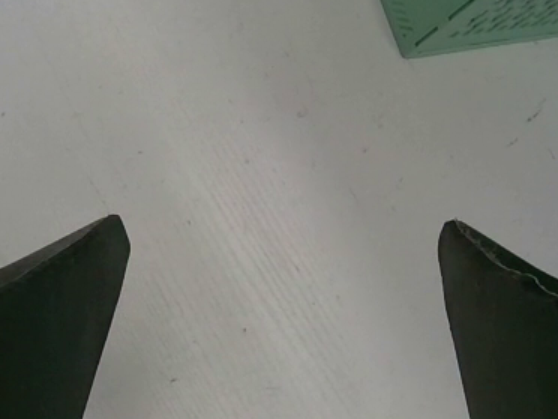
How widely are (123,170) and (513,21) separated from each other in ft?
0.926

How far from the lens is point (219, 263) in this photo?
0.315 metres

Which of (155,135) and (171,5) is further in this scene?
(171,5)

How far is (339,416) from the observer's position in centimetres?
32.0

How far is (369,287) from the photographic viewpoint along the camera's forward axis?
0.346m

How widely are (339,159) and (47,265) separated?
0.264 m

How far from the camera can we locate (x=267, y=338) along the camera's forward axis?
315mm

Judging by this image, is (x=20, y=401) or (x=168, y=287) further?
(x=168, y=287)

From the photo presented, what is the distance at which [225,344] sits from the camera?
306 millimetres

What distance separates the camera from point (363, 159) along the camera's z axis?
0.366 m

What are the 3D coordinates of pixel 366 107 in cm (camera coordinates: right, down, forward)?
(5.7, -6.6, 37.7)

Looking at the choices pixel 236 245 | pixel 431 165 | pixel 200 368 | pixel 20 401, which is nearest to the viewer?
pixel 20 401

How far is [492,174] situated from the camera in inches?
15.96

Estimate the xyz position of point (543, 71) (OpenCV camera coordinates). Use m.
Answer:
(0.212, -0.110, 0.454)

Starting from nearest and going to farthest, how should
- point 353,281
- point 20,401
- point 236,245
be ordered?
point 20,401, point 236,245, point 353,281

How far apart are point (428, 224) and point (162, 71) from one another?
0.617 feet

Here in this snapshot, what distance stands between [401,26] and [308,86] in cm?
8.7

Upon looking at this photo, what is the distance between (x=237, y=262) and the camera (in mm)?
319

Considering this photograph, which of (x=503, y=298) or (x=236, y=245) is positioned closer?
(x=503, y=298)

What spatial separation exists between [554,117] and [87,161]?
34.7 cm

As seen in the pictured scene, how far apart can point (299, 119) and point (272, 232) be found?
0.239 feet

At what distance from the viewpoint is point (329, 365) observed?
0.325m

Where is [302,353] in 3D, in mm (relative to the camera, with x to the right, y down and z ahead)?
(13, 77, 321)
